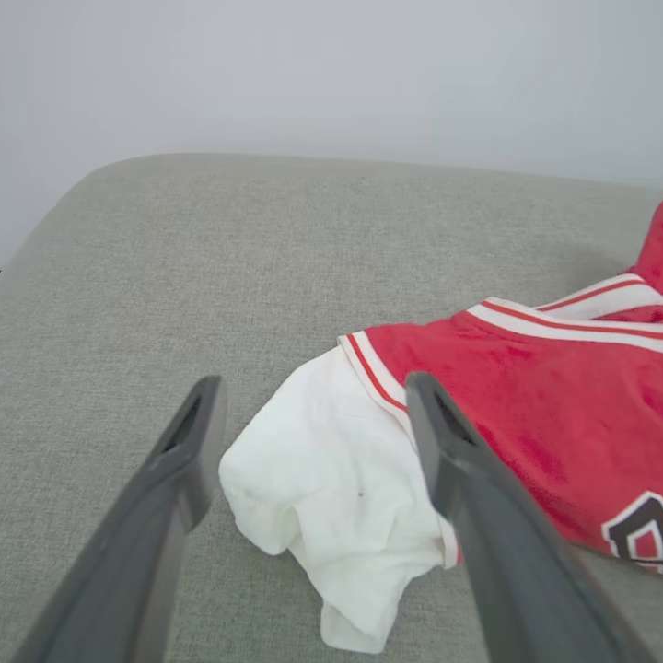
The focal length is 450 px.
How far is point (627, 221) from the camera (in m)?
0.361
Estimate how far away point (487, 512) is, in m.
0.068
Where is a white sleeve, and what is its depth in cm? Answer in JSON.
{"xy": [319, 466], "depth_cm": 19.3}
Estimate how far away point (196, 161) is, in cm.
43.9
